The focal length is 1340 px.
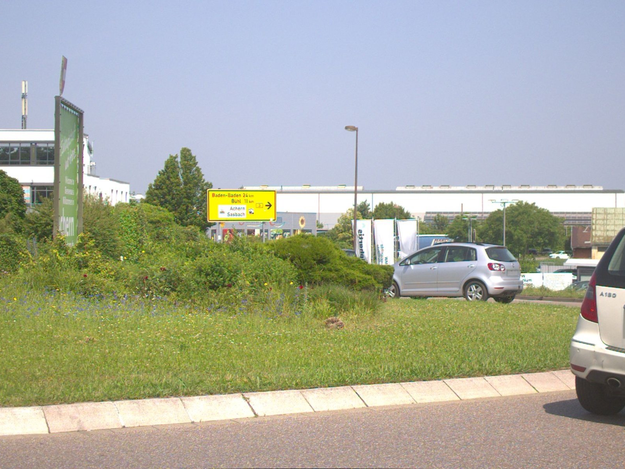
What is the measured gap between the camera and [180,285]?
17228 mm

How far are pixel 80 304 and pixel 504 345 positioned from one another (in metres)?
4.56

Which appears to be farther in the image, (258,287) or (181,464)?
(258,287)

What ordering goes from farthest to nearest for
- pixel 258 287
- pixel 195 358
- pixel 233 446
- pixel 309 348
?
pixel 258 287, pixel 309 348, pixel 195 358, pixel 233 446

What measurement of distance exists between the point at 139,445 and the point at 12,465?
41.7 inches

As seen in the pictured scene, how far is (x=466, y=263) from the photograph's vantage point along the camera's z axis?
34355mm

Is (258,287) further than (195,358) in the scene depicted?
Yes

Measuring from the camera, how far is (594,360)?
30.8ft

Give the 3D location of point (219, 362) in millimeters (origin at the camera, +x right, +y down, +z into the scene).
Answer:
(-810, 1107, 11650)

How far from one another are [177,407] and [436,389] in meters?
2.43

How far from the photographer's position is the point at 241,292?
16851 millimetres

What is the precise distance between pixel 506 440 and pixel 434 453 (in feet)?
2.55

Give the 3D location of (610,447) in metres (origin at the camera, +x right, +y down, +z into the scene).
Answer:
(1.98, 1.41, 8.91)

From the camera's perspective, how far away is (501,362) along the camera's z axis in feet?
40.4

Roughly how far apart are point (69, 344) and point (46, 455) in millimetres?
4527

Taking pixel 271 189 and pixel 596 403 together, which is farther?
pixel 271 189

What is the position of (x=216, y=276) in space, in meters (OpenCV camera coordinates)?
(-1.28, 0.56, 17.94)

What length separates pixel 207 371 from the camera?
11.0 metres

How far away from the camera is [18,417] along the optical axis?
894 cm

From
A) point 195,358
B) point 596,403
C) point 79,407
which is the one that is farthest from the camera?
point 195,358

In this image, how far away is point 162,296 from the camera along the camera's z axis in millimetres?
16169

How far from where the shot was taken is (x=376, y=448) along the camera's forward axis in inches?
340

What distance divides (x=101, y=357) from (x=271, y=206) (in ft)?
114
